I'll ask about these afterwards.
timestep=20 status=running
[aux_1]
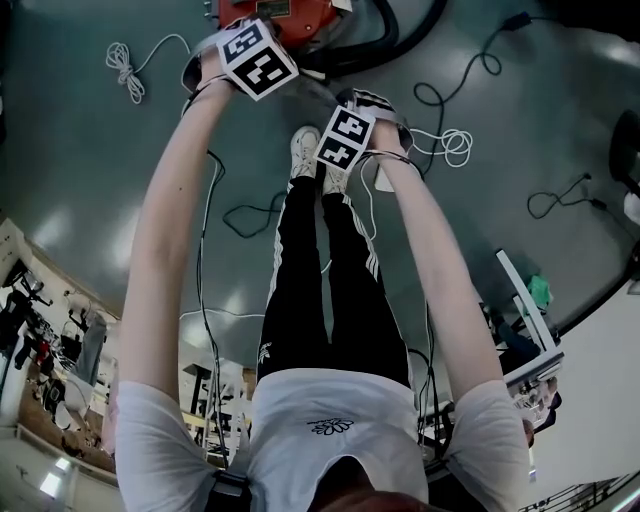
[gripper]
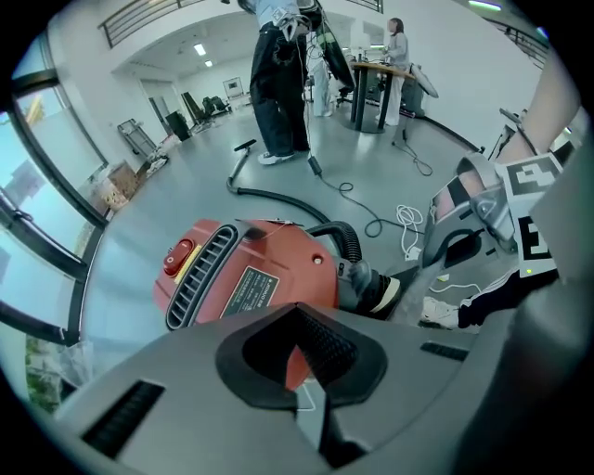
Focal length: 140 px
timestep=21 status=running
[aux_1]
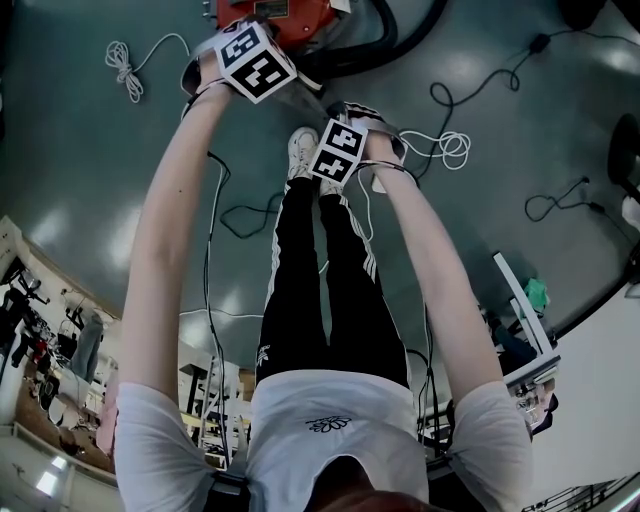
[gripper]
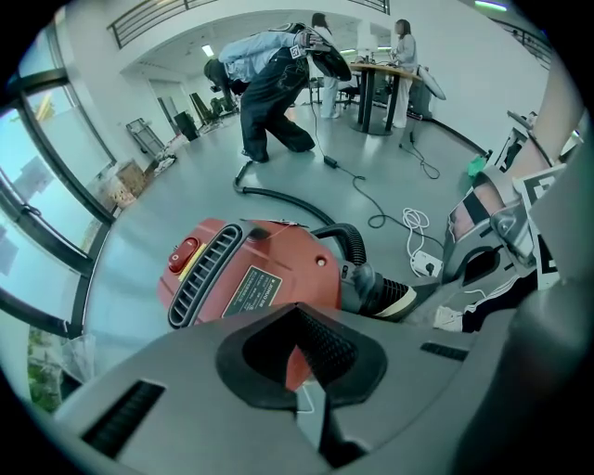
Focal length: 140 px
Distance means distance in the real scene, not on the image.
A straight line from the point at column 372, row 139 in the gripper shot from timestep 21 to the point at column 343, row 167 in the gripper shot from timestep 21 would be 723 mm long.
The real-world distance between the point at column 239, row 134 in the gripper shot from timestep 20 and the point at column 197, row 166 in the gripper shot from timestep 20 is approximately 832 mm.
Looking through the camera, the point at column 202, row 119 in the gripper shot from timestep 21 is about 4850 mm away.
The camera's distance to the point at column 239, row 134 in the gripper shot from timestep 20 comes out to 1677 mm.
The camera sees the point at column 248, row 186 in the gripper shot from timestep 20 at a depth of 923 mm.
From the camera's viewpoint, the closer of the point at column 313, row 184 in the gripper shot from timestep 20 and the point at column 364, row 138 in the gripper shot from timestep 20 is the point at column 313, row 184 in the gripper shot from timestep 20.
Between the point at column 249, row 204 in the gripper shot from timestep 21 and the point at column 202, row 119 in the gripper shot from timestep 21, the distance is 7938 mm.
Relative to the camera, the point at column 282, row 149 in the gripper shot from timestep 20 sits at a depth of 1008 mm.
